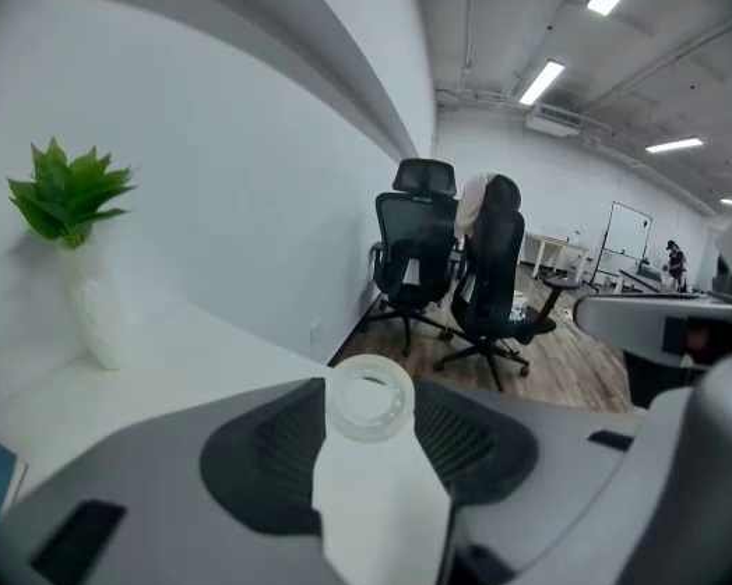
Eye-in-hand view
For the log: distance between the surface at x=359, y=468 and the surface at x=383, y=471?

0.024 m.

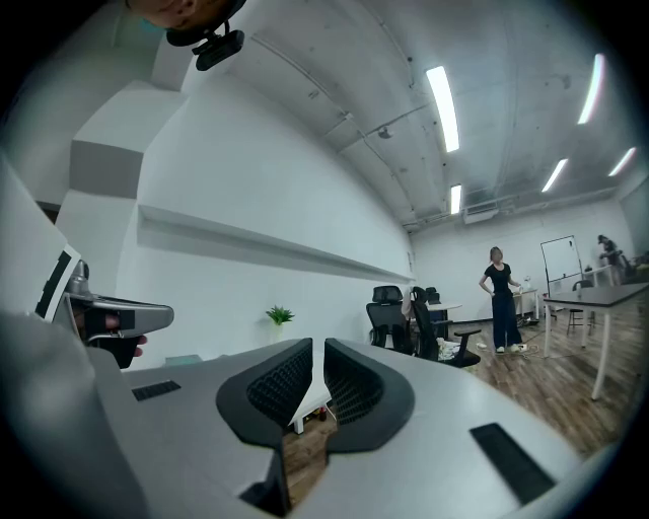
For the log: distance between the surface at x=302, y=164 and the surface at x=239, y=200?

0.760 m.

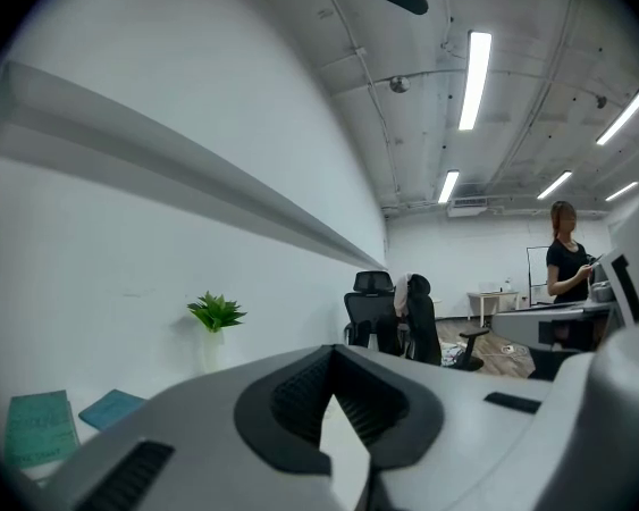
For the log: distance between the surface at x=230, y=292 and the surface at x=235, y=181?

0.425 m.

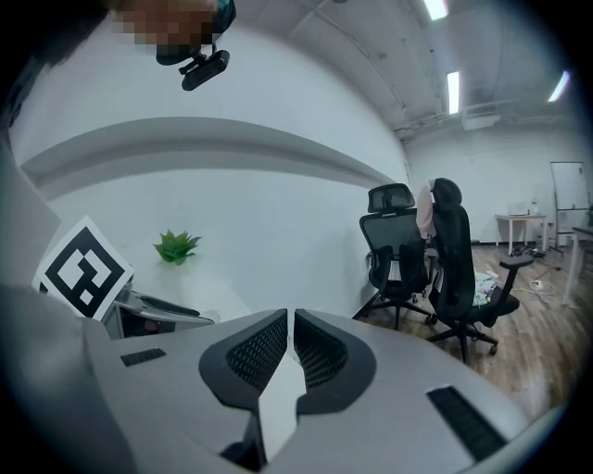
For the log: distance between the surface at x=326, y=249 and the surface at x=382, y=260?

0.528 m.

